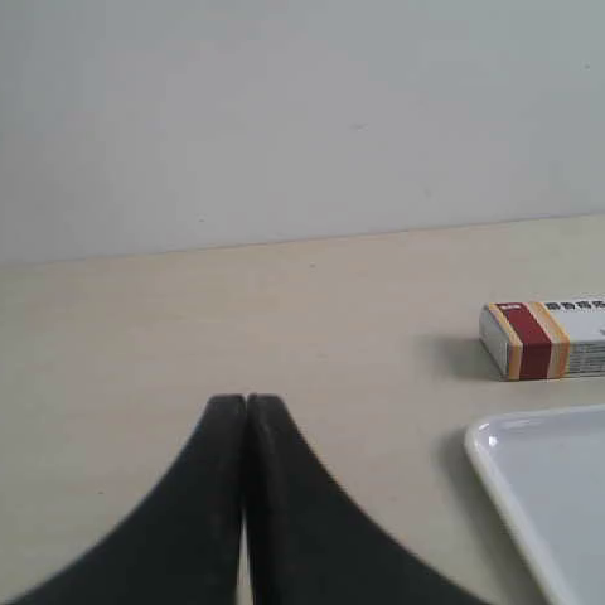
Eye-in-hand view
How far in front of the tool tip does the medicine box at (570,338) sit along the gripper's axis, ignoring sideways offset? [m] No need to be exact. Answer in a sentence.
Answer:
Measured along the approach axis, the fingertips are short of the medicine box at (570,338) by 0.29 m.
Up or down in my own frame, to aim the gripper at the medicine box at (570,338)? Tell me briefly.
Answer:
Move the gripper down.
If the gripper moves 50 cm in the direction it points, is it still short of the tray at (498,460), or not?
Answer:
no
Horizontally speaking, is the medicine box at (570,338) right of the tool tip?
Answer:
yes
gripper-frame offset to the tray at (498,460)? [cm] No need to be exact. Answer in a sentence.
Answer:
Move the gripper 15 cm right, 16 cm down and 21 cm forward.
